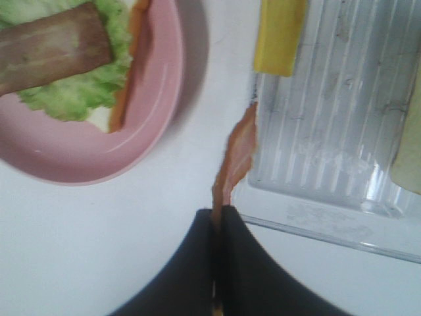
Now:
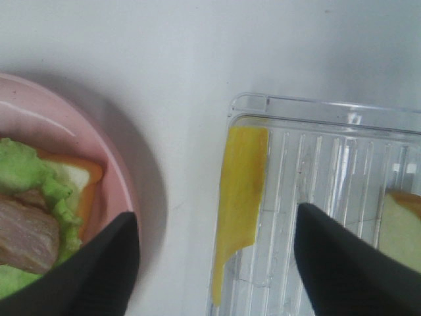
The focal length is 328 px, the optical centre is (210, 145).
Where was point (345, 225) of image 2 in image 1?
[383, 58]
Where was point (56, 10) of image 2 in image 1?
out of view
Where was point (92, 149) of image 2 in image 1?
out of view
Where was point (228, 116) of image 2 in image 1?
out of view
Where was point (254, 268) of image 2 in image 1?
[288, 102]
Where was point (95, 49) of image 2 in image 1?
out of view
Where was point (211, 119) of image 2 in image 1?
out of view
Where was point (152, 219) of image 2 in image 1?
[194, 53]
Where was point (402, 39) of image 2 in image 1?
out of view
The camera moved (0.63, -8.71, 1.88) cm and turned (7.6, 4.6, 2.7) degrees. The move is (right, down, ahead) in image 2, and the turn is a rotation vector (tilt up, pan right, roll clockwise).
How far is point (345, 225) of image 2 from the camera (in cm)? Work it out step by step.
Match in image 1: (383, 58)
Lens distortion: small
Without the rotation = (383, 58) rotated by (-7.6, -4.6, -2.7) degrees = (344, 99)
Disparity in y = 99 - 225 = -126 px
Pixels from centre = 99 - 145 = -46 px
Depth = (focal length * move down - pixels from centre * move ahead) / disparity = (328 * (-8.71) - (-46) * 1.88) / (-126) = (-2856.88 - (-86.48)) / (-126) = -2770.4 / (-126) = 22.0 cm
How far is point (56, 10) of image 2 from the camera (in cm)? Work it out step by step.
Match in image 1: out of view, so can't triangulate
Estimated depth ≈ 22.8 cm
